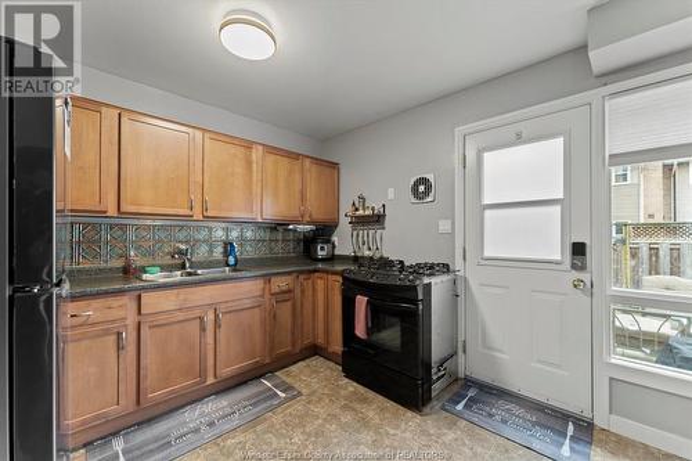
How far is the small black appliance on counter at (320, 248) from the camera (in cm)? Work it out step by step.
Edge pixels: (309, 247), (335, 247)
True size ≈ 30.2 cm
Size in pixels = 335 - 309 = 26 px
Focal length ≈ 290 px
Distance from the camera = focal length · true size / size in pixels = 290 · 30.2 / 26 = 336.8 cm
